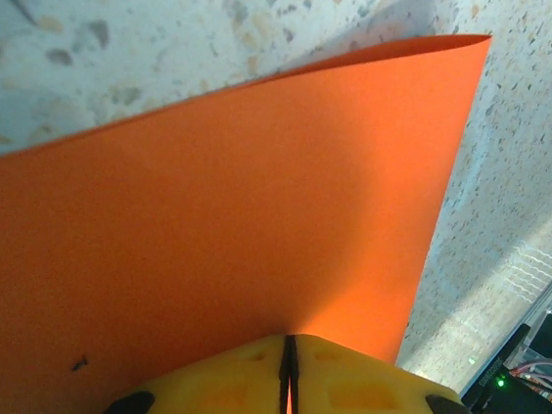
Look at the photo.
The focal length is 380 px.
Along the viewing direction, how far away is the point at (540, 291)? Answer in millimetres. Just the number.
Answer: 441
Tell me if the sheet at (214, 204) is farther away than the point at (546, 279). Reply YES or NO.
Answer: NO
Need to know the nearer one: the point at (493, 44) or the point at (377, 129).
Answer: point at (377, 129)
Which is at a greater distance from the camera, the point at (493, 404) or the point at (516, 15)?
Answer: point at (493, 404)
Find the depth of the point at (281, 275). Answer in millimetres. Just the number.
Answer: 75
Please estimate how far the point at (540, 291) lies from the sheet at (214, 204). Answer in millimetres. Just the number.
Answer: 512
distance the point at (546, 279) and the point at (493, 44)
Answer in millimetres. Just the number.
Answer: 439
